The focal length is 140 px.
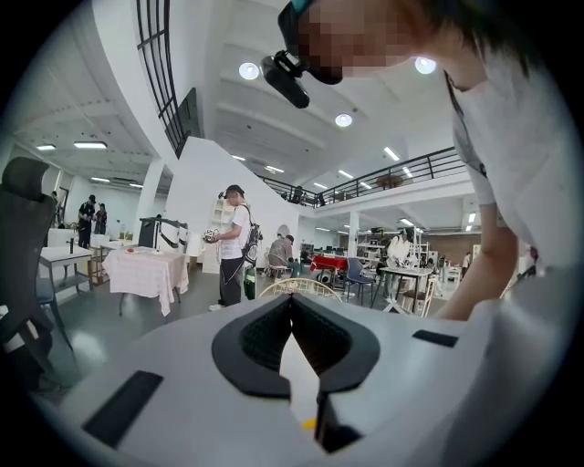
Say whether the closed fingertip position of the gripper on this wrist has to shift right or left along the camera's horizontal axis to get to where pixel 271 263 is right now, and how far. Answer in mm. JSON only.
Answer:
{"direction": "left", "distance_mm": 373}

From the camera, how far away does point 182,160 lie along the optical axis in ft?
9.398

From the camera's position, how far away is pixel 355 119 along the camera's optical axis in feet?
13.108

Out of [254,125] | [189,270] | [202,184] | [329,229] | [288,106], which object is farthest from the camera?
[329,229]

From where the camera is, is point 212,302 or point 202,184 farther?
point 202,184

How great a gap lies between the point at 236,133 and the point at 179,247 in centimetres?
571.4

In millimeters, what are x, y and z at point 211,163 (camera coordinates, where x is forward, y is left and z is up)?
(3241, 2166, 1852)

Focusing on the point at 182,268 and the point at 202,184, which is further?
the point at 202,184

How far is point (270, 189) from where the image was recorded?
4082 mm

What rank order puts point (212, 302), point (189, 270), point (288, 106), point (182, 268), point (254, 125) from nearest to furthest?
point (182, 268) → point (212, 302) → point (189, 270) → point (288, 106) → point (254, 125)

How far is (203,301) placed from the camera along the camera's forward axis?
1584 millimetres

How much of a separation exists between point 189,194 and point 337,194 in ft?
17.698

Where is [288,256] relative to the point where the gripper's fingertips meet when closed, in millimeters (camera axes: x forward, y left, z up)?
(2552, 40, -451)

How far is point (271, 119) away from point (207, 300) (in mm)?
6293

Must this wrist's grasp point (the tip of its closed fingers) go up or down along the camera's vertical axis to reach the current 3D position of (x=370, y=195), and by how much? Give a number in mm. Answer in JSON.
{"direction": "up", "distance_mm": 1190}

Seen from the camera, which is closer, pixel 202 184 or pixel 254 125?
pixel 202 184

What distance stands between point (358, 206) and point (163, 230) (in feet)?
17.210

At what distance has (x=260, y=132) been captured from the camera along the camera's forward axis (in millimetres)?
5313

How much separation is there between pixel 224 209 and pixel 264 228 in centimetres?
121.9

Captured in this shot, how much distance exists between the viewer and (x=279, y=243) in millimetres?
2665

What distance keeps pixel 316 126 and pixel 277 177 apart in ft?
13.899

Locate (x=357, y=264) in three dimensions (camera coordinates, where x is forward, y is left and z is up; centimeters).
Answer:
(277.3, -145.3, -71.8)

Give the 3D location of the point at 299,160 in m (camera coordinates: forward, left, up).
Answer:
(7.008, -0.510, 3.840)

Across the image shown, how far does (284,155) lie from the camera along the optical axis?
21.940 ft

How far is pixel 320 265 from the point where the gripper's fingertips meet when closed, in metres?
3.081

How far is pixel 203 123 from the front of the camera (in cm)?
377.7

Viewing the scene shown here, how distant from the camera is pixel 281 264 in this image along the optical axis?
251.0 centimetres
